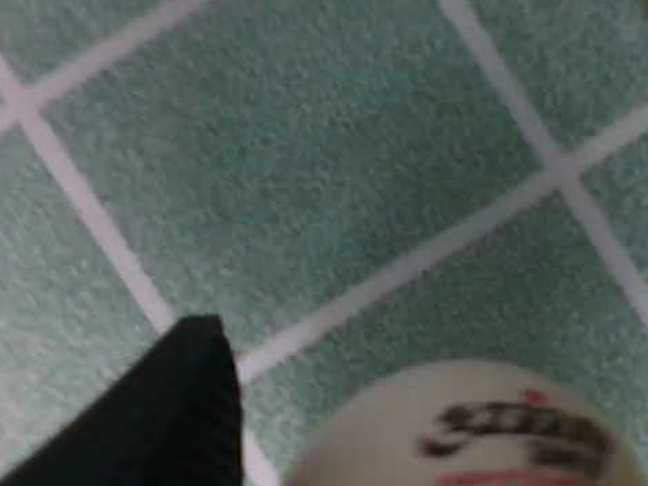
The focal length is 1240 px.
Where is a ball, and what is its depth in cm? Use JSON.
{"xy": [467, 474], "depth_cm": 10.7}
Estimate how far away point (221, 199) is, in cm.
13.8
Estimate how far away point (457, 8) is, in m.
0.14
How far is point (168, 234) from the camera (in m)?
0.14
